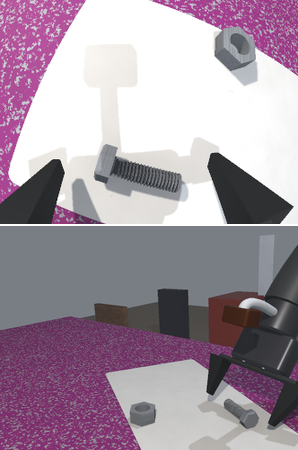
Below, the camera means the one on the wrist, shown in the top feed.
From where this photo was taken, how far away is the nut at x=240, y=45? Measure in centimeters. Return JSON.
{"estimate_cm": 17.9}
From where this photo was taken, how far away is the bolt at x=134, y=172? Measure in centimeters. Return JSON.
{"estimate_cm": 13.0}
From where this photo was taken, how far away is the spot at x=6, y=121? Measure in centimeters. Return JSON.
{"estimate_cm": 13.7}
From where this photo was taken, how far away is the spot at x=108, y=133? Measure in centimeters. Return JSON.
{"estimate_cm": 15.1}
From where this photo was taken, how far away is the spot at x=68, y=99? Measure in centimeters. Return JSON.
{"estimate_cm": 15.0}
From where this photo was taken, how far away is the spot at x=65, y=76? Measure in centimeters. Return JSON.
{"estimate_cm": 15.2}
